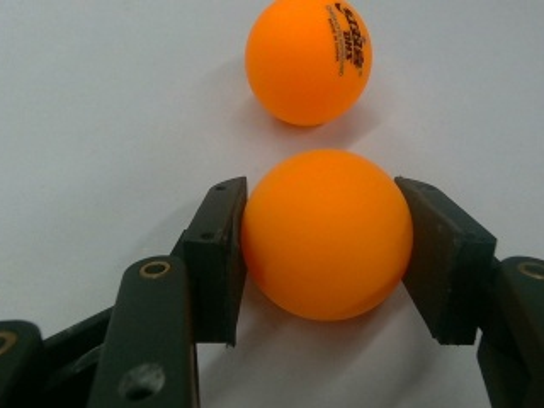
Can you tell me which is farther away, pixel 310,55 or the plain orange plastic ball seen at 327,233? Pixel 310,55
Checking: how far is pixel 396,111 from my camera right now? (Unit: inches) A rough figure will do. 5 inches
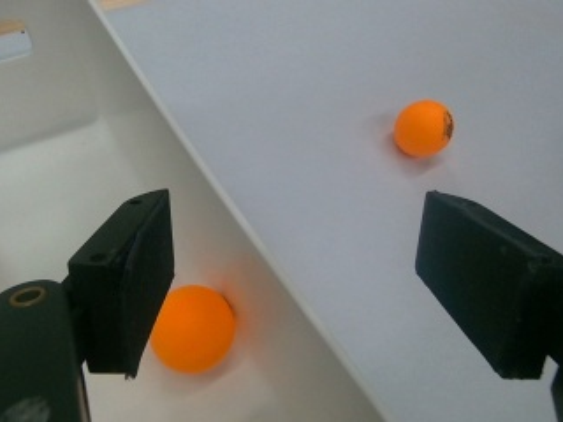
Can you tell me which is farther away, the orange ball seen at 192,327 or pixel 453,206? The orange ball seen at 192,327
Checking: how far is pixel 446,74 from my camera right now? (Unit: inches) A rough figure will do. 14 inches
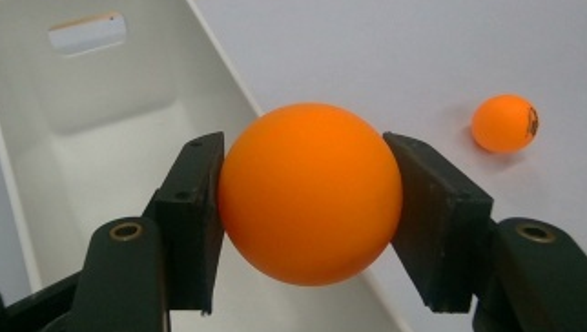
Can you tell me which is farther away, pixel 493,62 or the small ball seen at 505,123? Pixel 493,62
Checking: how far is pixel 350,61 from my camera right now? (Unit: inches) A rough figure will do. 13 inches
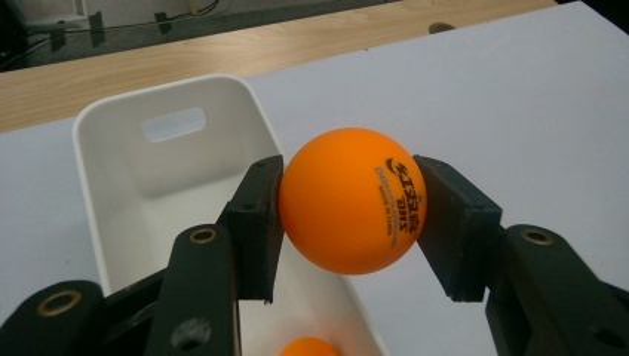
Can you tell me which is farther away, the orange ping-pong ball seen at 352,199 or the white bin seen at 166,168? The white bin
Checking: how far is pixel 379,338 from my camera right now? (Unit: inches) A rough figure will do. 5 inches
